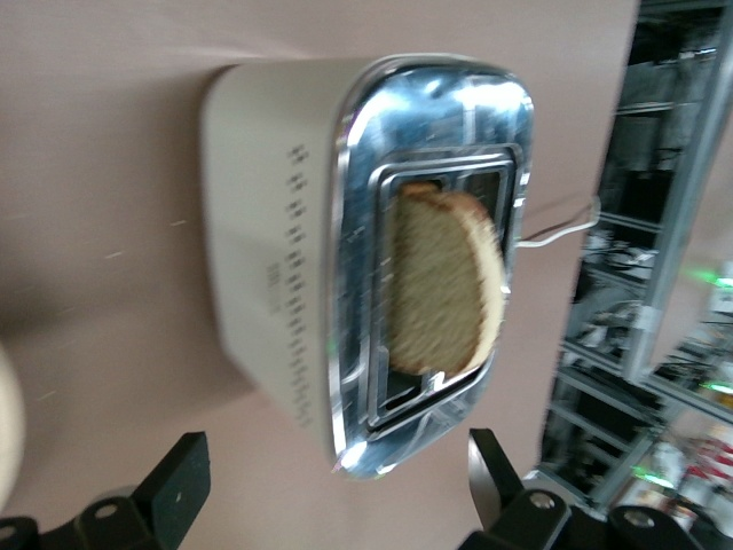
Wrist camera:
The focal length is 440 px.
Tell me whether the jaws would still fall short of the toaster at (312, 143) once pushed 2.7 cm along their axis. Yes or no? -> Yes
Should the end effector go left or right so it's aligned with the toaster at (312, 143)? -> Left
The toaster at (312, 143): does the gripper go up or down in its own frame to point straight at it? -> Up
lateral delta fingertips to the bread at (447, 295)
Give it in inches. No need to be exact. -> Right: 2 in
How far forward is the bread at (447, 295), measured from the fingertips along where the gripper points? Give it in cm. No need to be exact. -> Around 7 cm
